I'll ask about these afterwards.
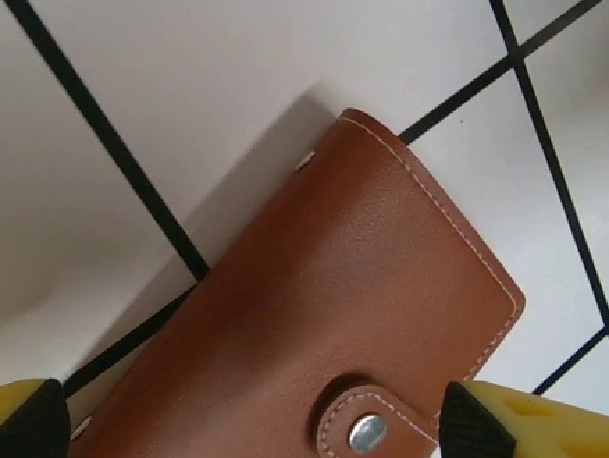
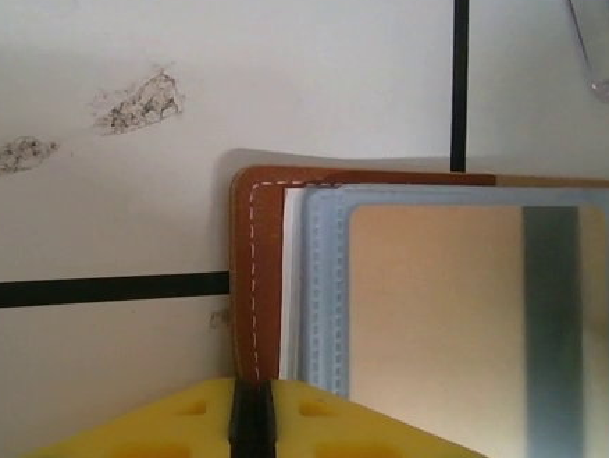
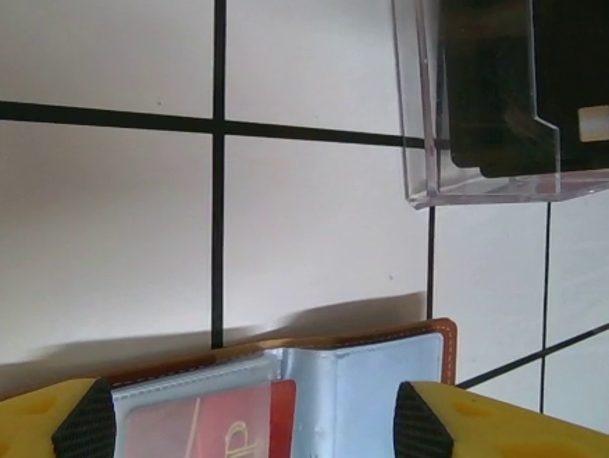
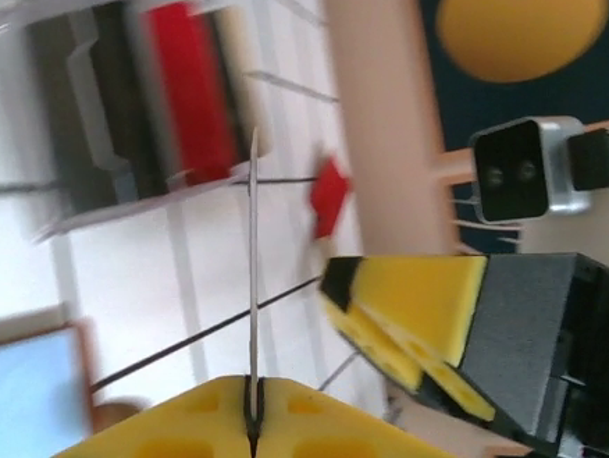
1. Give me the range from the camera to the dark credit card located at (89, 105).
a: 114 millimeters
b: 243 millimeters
b
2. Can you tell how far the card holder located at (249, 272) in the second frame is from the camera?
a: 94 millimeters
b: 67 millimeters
a
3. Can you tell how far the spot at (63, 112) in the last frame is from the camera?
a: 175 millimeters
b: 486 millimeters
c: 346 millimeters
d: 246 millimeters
d
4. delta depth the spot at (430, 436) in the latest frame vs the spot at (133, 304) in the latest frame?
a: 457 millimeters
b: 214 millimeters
a
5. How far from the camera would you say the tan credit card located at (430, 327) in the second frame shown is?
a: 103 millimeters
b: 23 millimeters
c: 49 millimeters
a
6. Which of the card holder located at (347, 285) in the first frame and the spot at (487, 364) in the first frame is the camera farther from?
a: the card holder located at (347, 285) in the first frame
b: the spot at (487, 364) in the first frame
b
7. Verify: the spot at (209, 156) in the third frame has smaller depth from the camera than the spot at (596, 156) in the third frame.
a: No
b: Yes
b
